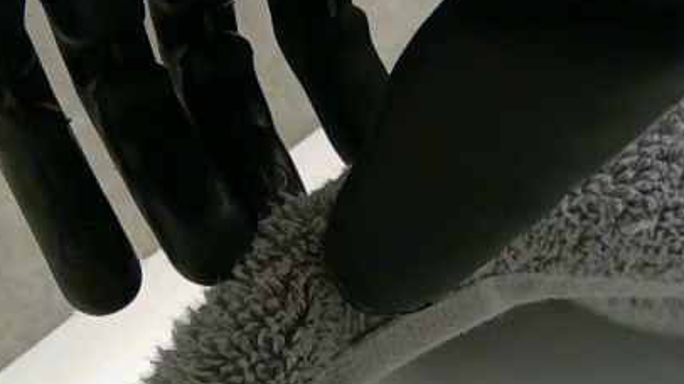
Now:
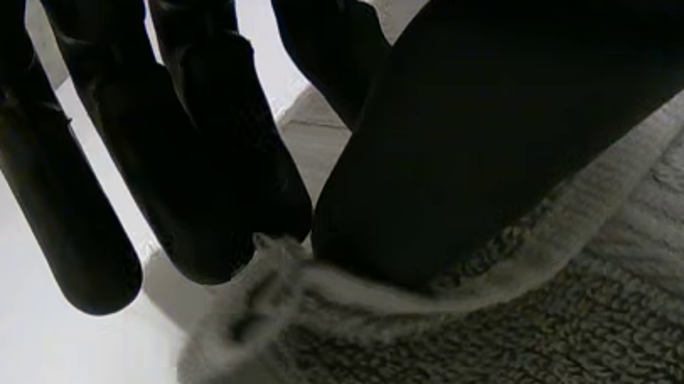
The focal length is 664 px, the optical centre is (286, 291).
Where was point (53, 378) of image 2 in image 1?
out of view
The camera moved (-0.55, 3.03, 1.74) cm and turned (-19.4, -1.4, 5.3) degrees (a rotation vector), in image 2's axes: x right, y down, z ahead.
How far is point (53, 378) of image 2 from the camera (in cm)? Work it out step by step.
Same point in image 1: out of view, so can't triangulate
Estimated depth ≈ 34.6 cm
